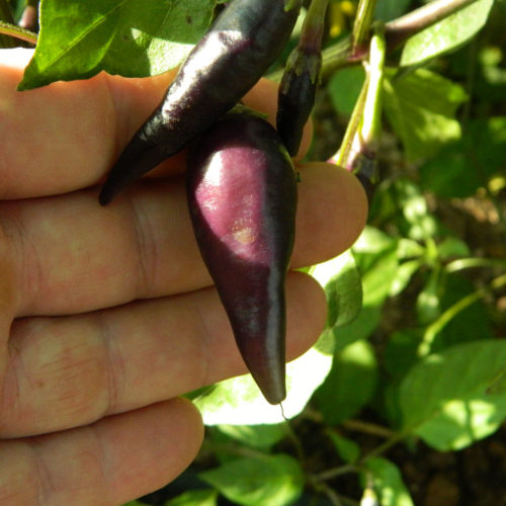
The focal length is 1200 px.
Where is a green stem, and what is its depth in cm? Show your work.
Location: (373, 89)
Opposite edges: (369, 144), (380, 25)
Apparent span = √((380 - 369)² + (144 - 25)²) = 120 px
Physical span ≈ 2.2 cm
Depth = focal length · physical span / apparent span = 1200 · 2.2 / 120 = 22.0 cm
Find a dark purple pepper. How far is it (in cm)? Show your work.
Location: (246, 234)
Opposite edges: (232, 112), (270, 402)
Apparent span = √((270 - 232)² + (402 - 112)²) = 292 px
Physical span ≈ 4.9 cm
Depth = focal length · physical span / apparent span = 1200 · 4.9 / 292 = 20.1 cm
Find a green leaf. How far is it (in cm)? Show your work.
Location: (253, 402)
Opposite edges: (202, 416), (331, 365)
Apparent span = √((331 - 202)² + (416 - 365)²) = 139 px
Physical span ≈ 2.8 cm
Depth = focal length · physical span / apparent span = 1200 · 2.8 / 139 = 24.2 cm
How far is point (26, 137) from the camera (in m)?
0.219
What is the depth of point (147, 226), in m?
0.234
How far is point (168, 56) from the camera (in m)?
0.208
